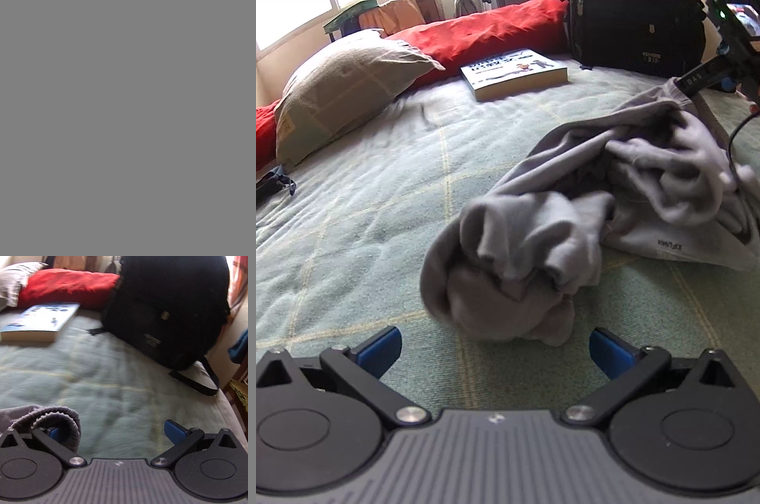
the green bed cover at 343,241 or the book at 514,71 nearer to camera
the green bed cover
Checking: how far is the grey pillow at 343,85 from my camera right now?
48.4cm
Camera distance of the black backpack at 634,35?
47.2cm
